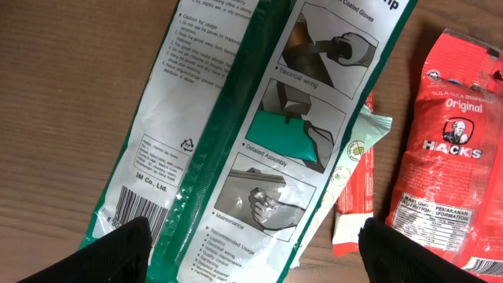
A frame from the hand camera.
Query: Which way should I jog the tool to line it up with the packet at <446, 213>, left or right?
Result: The packet at <446, 213> is positioned to the gripper's right.
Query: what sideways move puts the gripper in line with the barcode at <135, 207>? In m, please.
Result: The left/right gap between the gripper fingers and the barcode at <135, 207> measures 0.076 m left.
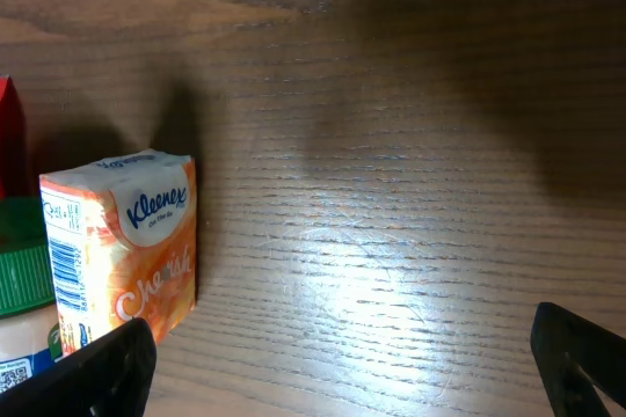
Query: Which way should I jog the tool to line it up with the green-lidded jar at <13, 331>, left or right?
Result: The green-lidded jar at <13, 331> is positioned to the gripper's left.
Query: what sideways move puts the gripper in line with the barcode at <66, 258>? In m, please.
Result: The left/right gap between the gripper fingers and the barcode at <66, 258> measures 0.085 m left.
